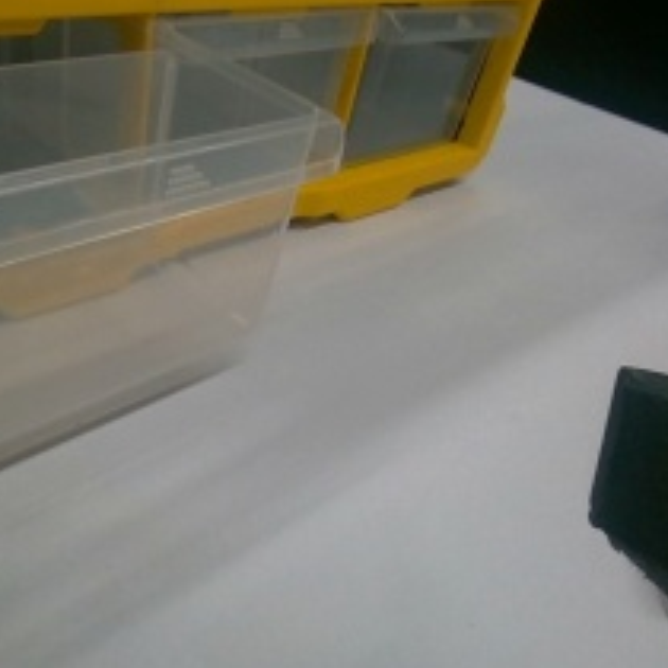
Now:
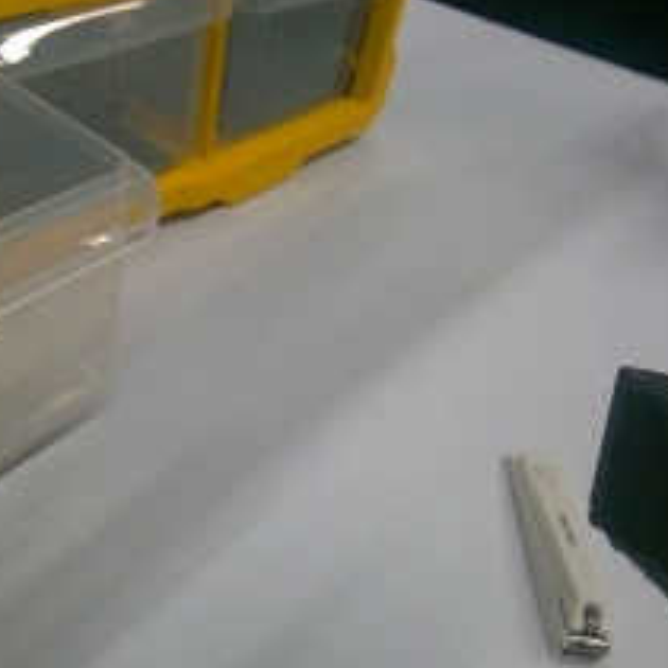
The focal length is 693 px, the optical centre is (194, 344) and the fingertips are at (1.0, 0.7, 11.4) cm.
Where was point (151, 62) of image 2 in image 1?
[299, 74]
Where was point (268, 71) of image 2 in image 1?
[388, 107]
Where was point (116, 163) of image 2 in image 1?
[304, 112]
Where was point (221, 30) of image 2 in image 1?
[361, 55]
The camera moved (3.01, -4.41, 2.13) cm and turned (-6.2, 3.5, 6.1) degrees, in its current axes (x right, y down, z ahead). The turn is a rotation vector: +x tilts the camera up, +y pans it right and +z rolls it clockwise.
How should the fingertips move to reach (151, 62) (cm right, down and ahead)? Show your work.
In image 1: (299, 74)
Lens distortion: small
Corrected for the turn = (299, 74) rotated by (6.2, -3.5, -6.1) degrees = (226, -22)
Parallax in y = -22 - 62 = -84 px
Pixels from centre = -22 - 344 = -366 px
Depth = (focal length × move down - pixels from centre × move ahead) / parallax = (693 × (-4.41) - (-366) × 2.13) / (-84) = (-3056.13 - (-779.58)) / (-84) = -2276.55 / (-84) = 27.1 cm
Right of the camera = (x - centre x) × depth / focal length = (151 - 194) × 27.1 / 693 = -1.7 cm
Down from the camera = (y - centre y) × depth / focal length = (62 - 344) × 27.1 / 693 = -11.0 cm
Offset = (right, down, depth) - fingertips = (-1.7, -11.0, 27.1) - (1.0, 0.7, 11.4) = (-2.7, -11.7, 15.7) cm
Is that point where the fingertips would close? no
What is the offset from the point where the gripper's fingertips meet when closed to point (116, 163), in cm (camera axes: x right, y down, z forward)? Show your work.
In image 1: (304, 112)
Lens distortion: small
Corrected for the turn = (304, 112) rotated by (6.2, -3.5, -6.1) degrees = (235, 18)
Parallax in y = 18 - 163 = -145 px
Pixels from centre = 18 - 344 = -326 px
Depth = (focal length × move down - pixels from centre × move ahead) / parallax = (693 × (-4.41) - (-326) × 2.13) / (-145) = (-3056.13 - (-694.38)) / (-145) = -2361.75 / (-145) = 16.3 cm
Right of the camera = (x - centre x) × depth / focal length = (116 - 194) × 16.3 / 693 = -1.8 cm
Down from the camera = (y - centre y) × depth / focal length = (163 - 344) × 16.3 / 693 = -4.3 cm
Offset = (right, down, depth) - fingertips = (-1.8, -4.3, 16.3) - (1.0, 0.7, 11.4) = (-2.8, -5.0, 4.9) cm
Is that point where the fingertips would close? no
